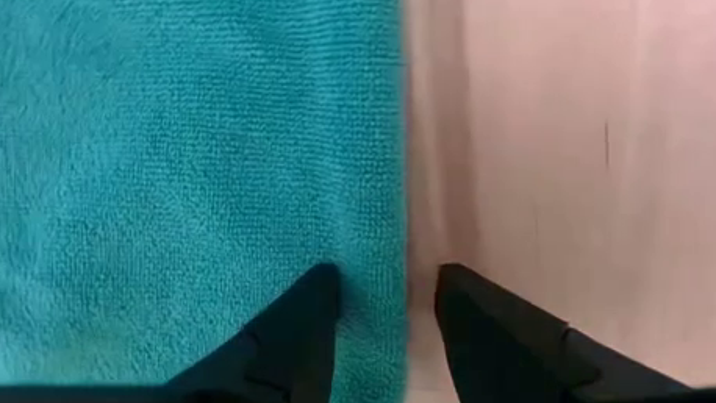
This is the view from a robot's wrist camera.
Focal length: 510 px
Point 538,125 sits 0.095 meters from the camera.
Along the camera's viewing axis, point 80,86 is 0.102 meters out.
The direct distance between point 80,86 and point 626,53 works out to 0.106 meters.
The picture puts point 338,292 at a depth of 0.099 meters.
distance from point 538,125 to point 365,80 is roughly 0.034 meters
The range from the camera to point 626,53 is 0.092 meters.
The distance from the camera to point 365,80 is 0.096 meters.
